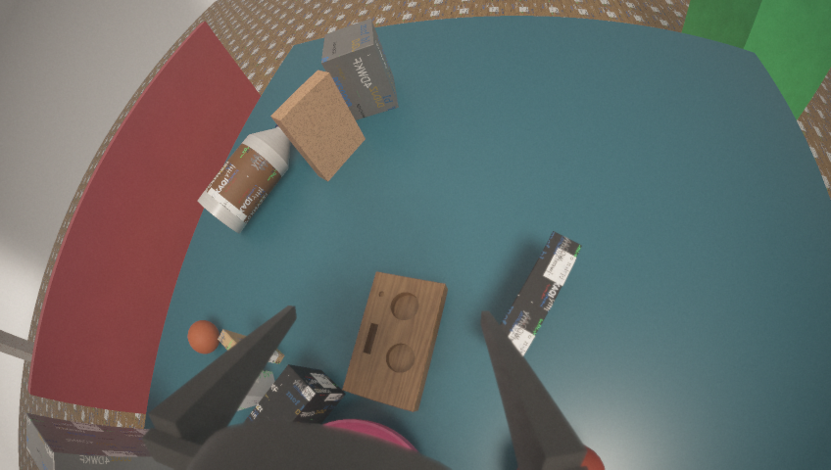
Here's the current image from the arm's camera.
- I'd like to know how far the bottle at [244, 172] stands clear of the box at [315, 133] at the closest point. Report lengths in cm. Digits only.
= 3.4
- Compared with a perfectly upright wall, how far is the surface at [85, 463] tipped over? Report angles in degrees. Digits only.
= 0
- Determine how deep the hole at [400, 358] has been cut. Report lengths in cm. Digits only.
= 0.8
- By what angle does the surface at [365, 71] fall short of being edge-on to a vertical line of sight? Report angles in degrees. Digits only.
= 0
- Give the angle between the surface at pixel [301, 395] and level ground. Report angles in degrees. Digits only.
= 0
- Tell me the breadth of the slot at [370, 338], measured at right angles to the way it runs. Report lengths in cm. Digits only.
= 0.7
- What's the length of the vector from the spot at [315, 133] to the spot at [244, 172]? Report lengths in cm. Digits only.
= 9.5
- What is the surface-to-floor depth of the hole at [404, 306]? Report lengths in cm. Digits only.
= 1.0
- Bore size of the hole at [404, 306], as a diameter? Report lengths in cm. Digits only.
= 2.4
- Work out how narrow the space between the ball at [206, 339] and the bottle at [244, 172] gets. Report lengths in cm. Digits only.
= 10.7
